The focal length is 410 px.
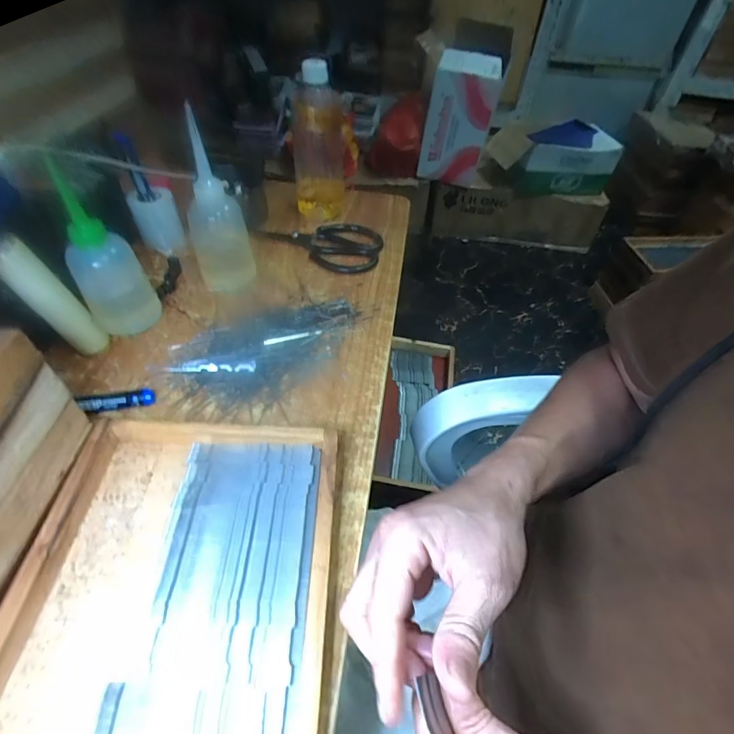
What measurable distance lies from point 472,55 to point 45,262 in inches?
68.46

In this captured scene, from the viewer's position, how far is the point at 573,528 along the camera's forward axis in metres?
0.292

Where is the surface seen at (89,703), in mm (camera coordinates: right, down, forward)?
(-163, 197, 241)

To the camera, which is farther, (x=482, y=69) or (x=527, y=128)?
(x=527, y=128)

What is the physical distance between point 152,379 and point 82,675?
233mm

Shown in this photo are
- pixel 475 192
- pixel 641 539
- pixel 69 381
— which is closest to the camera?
pixel 641 539

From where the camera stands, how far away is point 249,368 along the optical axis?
16.11 inches

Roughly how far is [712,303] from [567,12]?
214.2 centimetres

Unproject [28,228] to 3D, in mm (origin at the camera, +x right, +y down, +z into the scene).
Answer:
(-283, -116, 344)

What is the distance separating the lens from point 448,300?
1665 millimetres

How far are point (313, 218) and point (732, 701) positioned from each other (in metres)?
0.612

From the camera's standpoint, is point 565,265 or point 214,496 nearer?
point 214,496

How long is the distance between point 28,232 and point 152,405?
0.573 feet

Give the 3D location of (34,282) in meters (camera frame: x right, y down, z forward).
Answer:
(-0.283, -0.072, 0.350)

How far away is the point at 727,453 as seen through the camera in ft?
0.652

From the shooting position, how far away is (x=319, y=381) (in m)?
0.414

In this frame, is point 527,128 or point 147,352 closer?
point 147,352

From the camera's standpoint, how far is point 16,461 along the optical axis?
0.871ft

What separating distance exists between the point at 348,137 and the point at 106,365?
5.728 ft

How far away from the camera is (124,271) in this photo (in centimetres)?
41.6

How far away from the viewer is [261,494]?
0.325 metres

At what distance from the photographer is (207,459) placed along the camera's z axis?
0.344 metres

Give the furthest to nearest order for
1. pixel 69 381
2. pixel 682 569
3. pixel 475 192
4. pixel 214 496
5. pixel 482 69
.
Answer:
pixel 475 192, pixel 482 69, pixel 69 381, pixel 214 496, pixel 682 569
